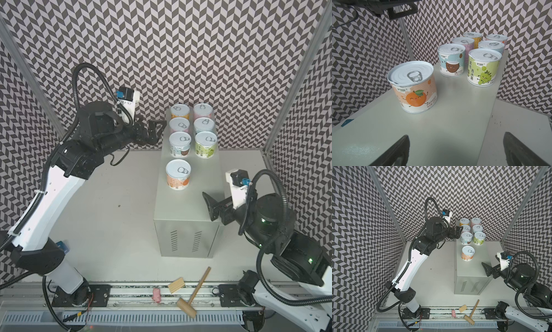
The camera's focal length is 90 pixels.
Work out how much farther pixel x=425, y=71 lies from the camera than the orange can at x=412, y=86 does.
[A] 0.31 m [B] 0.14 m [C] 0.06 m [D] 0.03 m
D
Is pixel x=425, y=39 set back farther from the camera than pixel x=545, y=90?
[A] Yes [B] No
A
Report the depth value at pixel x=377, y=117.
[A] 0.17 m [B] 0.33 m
A
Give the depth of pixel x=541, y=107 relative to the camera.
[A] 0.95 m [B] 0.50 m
B
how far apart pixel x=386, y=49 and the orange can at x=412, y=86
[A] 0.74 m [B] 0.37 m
A
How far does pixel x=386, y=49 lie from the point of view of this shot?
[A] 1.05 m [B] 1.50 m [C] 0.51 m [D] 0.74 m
D
